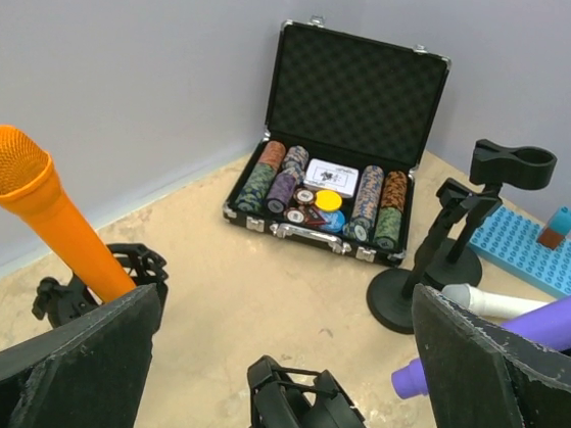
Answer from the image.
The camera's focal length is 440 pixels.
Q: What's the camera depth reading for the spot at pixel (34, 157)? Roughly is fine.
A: 31 centimetres
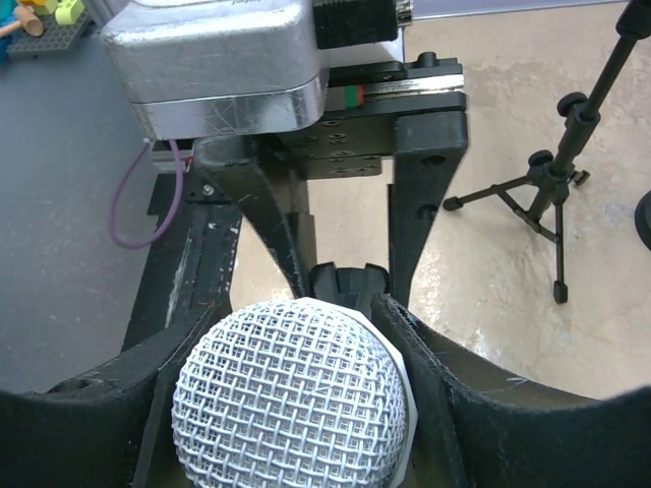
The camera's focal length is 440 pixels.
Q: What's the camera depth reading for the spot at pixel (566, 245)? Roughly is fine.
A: 48 centimetres
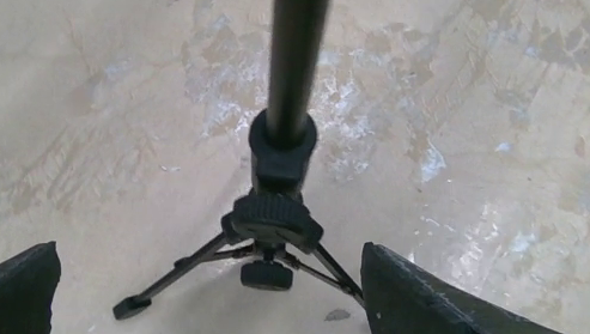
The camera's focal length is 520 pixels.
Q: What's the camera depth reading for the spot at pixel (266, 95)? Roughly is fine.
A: 34 centimetres
